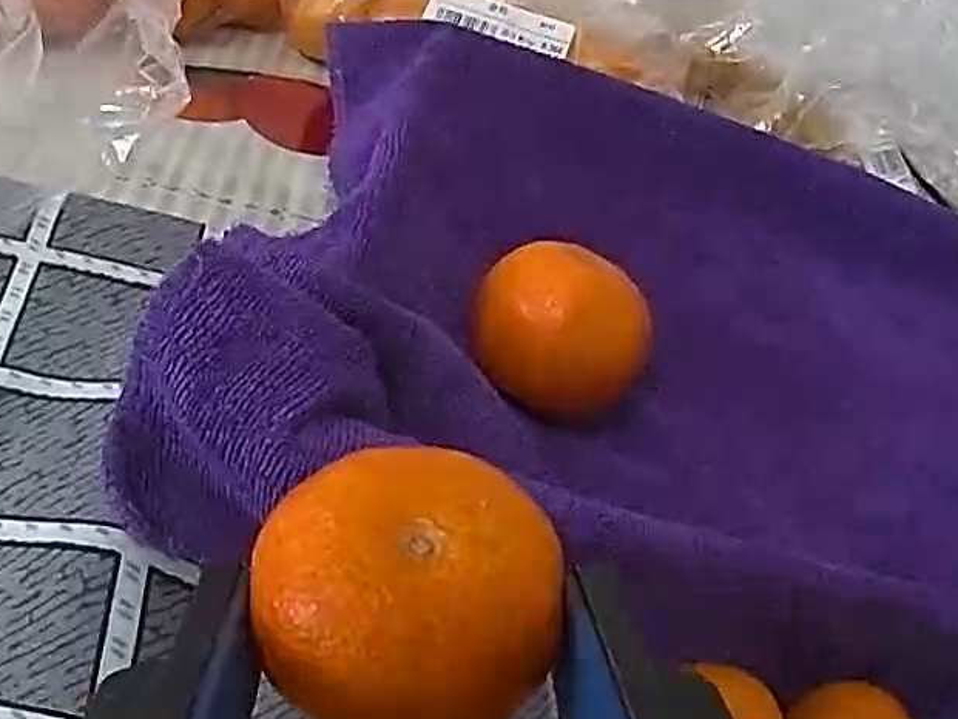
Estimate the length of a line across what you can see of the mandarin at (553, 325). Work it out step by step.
Actual size ≈ 4.1 cm
Edge pixels: (482, 278), (636, 380)
Apparent size = √((636 - 482)² + (380 - 278)²) = 185 px
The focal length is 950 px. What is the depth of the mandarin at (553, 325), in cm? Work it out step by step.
Depth = focal length · actual size / apparent size = 950 · 4.1 / 185 = 21.1 cm
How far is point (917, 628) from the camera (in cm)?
16.3
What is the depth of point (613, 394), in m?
0.210
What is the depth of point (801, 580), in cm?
16.0
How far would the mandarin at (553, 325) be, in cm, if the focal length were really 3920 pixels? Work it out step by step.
Depth = focal length · actual size / apparent size = 3920 · 4.1 / 185 = 86.9 cm
